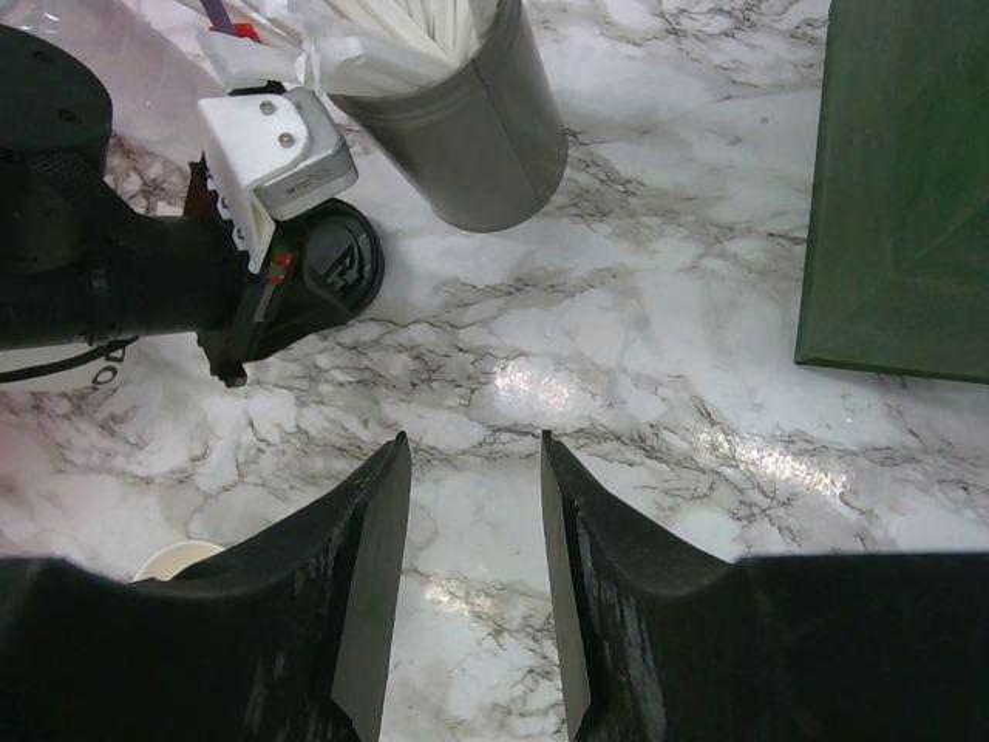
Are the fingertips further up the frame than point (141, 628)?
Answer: yes
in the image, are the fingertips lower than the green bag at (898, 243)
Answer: yes
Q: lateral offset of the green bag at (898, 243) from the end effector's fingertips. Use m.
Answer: 0.131 m right
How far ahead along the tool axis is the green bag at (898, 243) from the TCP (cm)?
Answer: 6.9 cm
